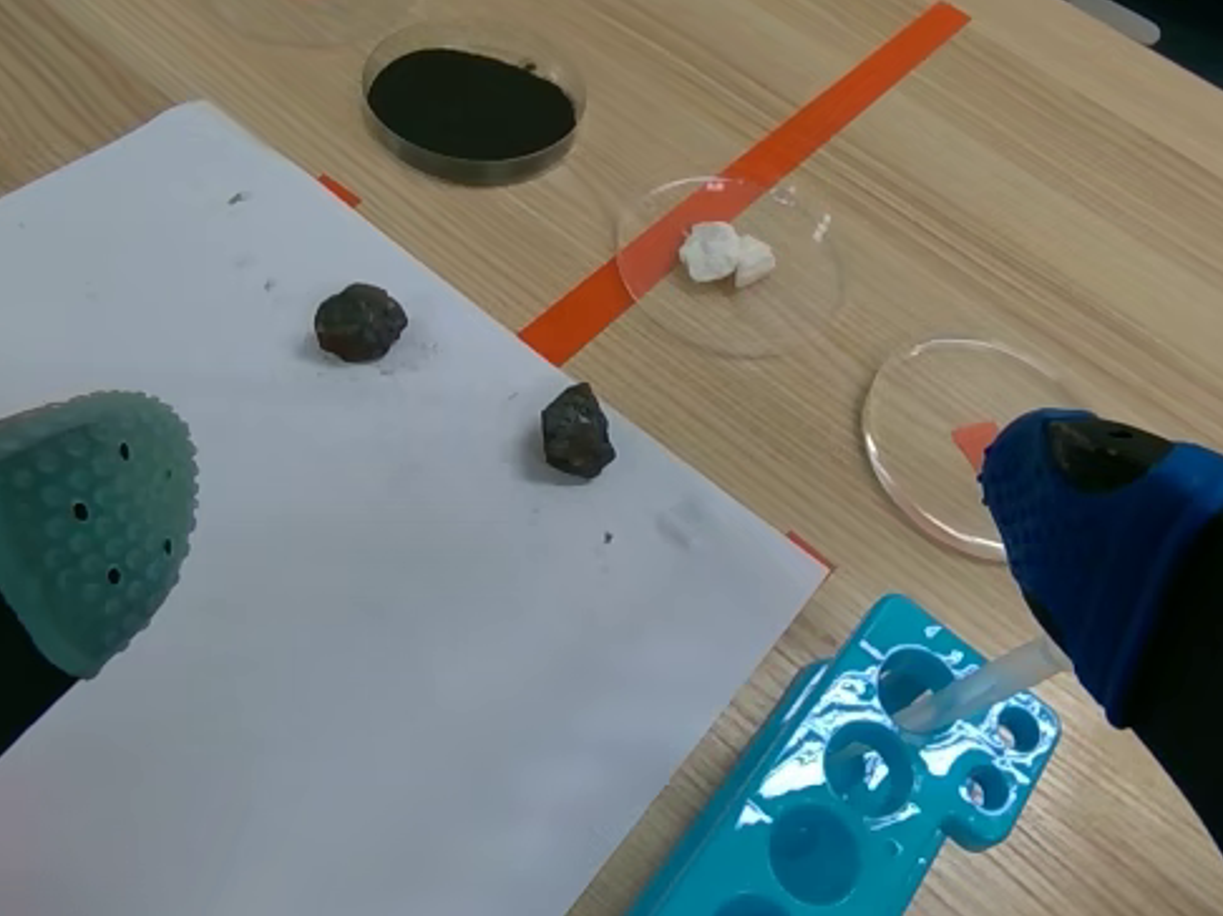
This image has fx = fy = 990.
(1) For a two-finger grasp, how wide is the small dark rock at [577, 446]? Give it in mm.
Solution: About 21 mm.
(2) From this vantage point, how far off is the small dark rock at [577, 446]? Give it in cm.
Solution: Approximately 30.3 cm.
